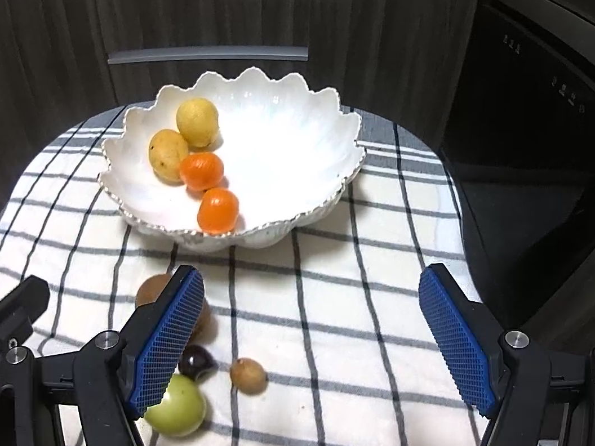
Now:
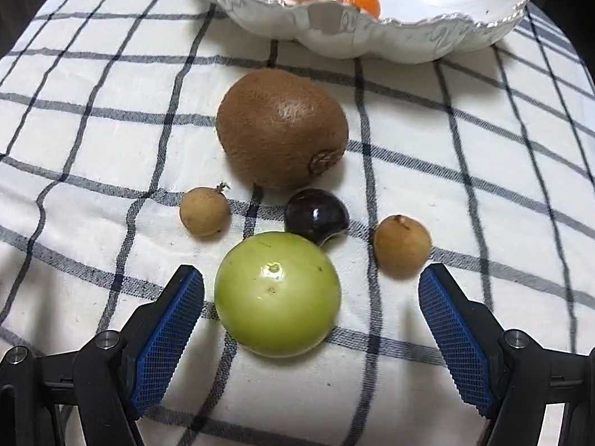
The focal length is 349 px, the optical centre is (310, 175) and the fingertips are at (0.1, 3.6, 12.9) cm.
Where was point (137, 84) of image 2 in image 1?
[90, 270]
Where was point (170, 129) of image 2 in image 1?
[114, 305]
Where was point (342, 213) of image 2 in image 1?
[207, 359]
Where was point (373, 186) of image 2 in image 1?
[236, 338]
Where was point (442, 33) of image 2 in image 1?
[276, 230]
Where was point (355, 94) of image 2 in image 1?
[229, 272]
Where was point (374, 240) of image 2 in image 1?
[229, 373]
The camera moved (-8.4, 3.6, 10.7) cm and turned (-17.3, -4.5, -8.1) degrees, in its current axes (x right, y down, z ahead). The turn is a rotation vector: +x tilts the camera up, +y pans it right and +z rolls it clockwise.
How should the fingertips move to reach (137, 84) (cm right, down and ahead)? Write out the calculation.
In image 1: (90, 270)
Lens distortion: too large to triangulate
Estimated depth ≈ 20.8 cm
Right of the camera ≈ -11.7 cm
Down from the camera ≈ -6.1 cm
Offset = (right, down, depth) - fingertips = (-11.7, -6.1, 20.8) - (0.1, 3.6, 12.9) = (-11.8, -9.7, 7.9) cm
Between the fingers? no
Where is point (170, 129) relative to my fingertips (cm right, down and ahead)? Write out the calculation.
In image 1: (114, 305)
Lens distortion: too large to triangulate
Estimated depth ≈ 19.1 cm
Right of the camera ≈ -8.2 cm
Down from the camera ≈ -2.7 cm
Offset = (right, down, depth) - fingertips = (-8.2, -2.7, 19.1) - (0.1, 3.6, 12.9) = (-8.3, -6.3, 6.2) cm
Between the fingers? no
